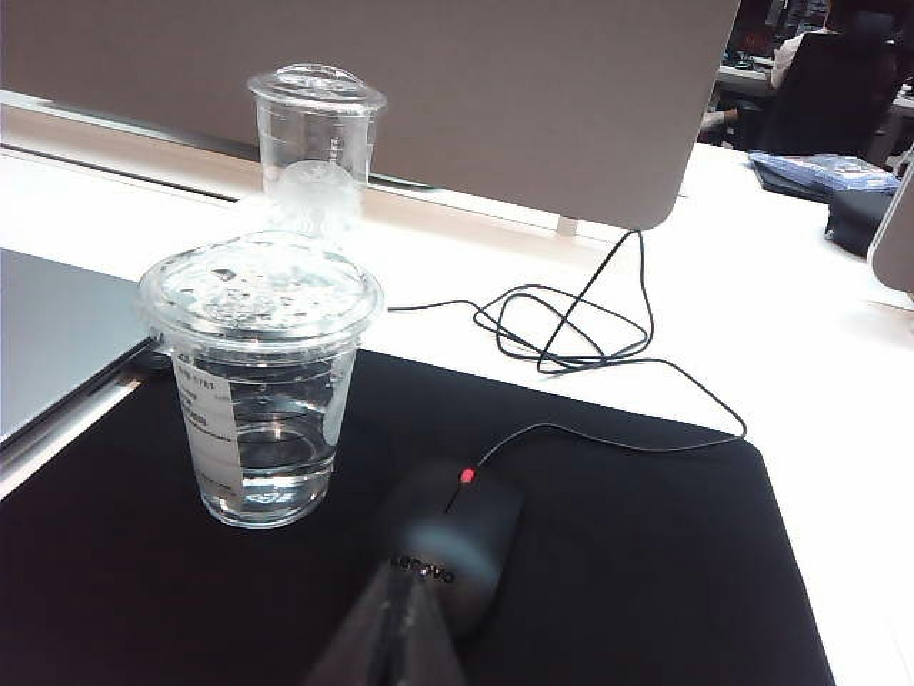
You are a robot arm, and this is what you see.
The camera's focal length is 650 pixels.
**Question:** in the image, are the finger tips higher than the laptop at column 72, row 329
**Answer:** no

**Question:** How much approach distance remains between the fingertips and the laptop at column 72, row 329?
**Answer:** 25.3 cm

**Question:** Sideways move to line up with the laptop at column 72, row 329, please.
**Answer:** 22.0 cm to the left

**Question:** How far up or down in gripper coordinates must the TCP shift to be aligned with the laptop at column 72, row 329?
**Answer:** 10.6 cm down

